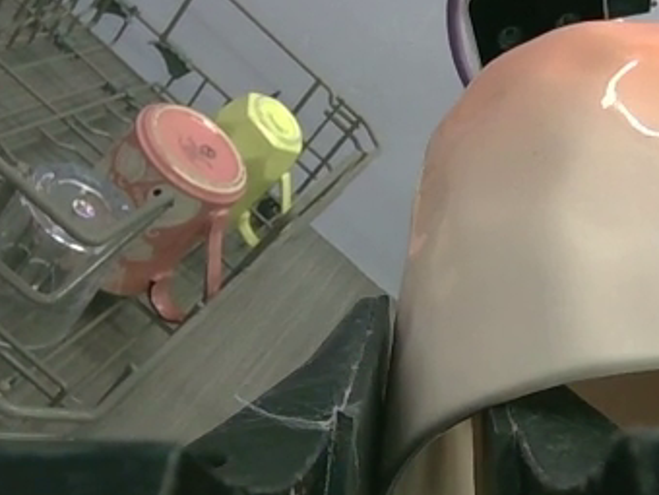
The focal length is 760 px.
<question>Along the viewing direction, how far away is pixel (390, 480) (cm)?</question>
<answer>roughly 11.2 cm</answer>
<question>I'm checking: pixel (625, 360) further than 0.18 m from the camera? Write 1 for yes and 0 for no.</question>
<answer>0</answer>
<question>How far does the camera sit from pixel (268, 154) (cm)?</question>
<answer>roughly 62.0 cm</answer>
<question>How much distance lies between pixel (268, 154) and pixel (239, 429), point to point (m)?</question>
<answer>roughly 0.543 m</answer>
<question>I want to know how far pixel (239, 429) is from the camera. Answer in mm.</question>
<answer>roughly 87 mm</answer>
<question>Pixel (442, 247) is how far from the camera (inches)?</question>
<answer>roughly 4.8 in</answer>
